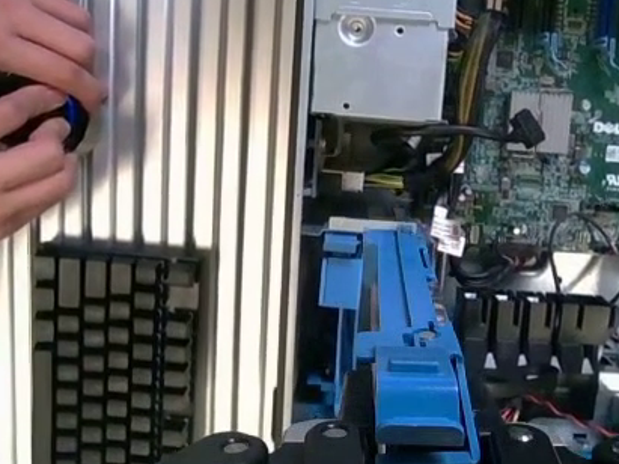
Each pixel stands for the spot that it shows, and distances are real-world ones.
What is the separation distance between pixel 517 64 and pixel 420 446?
0.363 metres

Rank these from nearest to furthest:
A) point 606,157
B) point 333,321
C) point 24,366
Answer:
1. point 333,321
2. point 606,157
3. point 24,366

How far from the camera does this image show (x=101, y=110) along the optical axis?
1.516 ft

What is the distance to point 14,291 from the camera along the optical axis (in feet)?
1.608

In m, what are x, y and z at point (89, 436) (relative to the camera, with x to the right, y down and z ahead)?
(-0.166, 0.155, 0.468)

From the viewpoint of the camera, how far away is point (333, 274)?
11.95 inches

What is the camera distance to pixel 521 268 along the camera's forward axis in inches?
17.18

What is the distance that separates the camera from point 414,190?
0.388 meters

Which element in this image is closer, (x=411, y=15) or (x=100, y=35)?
(x=411, y=15)

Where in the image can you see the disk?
(407,341)

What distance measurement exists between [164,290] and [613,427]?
0.322 m

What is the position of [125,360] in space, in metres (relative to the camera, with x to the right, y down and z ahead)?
(-0.135, 0.095, 0.454)

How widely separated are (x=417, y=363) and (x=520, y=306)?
0.264 metres

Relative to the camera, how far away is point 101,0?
0.449 m

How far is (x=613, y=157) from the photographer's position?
0.413 meters

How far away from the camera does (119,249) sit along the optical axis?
476mm

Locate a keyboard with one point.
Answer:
(113, 368)

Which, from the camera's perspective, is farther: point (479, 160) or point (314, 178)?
point (479, 160)

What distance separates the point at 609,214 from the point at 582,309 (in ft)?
0.327
